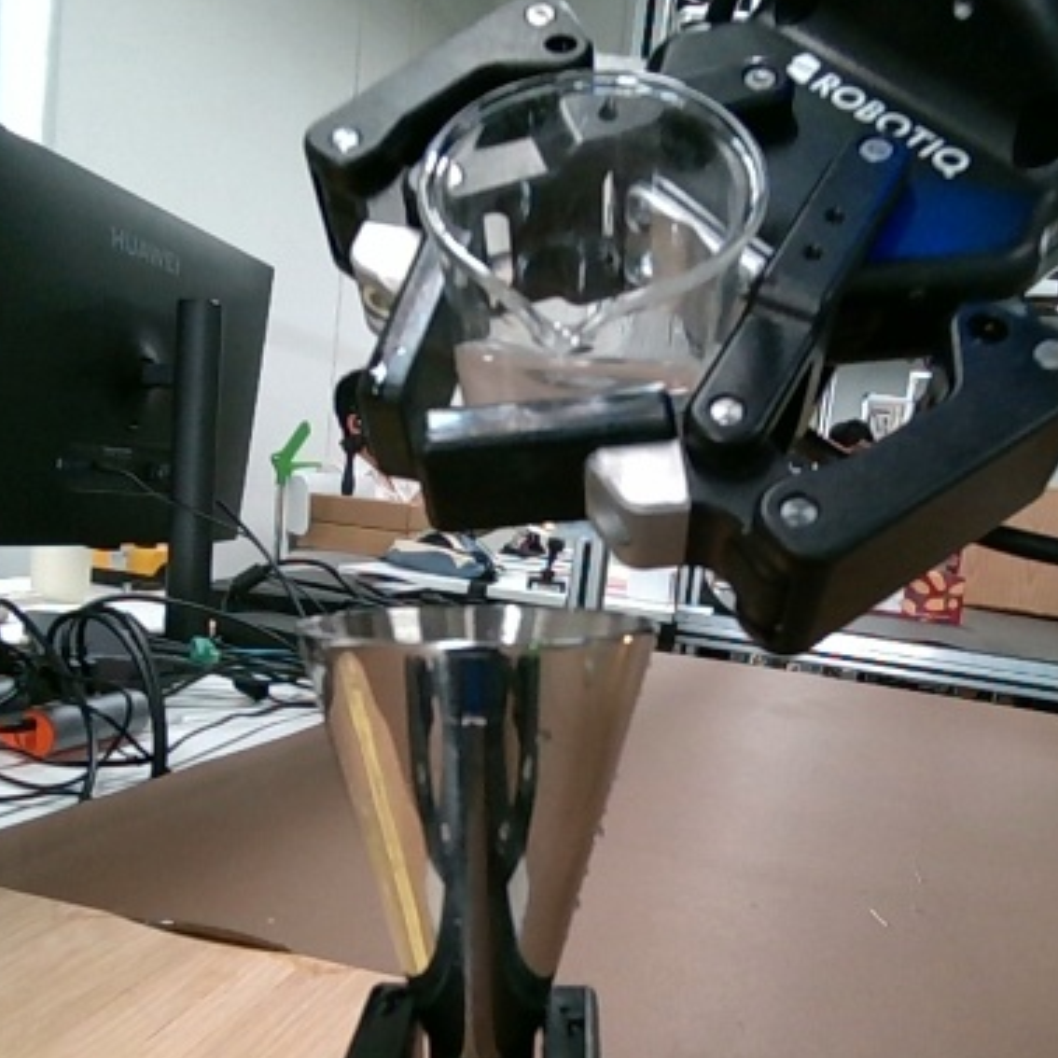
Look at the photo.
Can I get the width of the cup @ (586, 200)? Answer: I'd put it at 50 mm.
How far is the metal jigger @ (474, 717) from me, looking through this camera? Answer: Somewhere near 115 mm.
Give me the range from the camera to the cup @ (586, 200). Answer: The cup @ (586, 200) sits about 179 mm away.
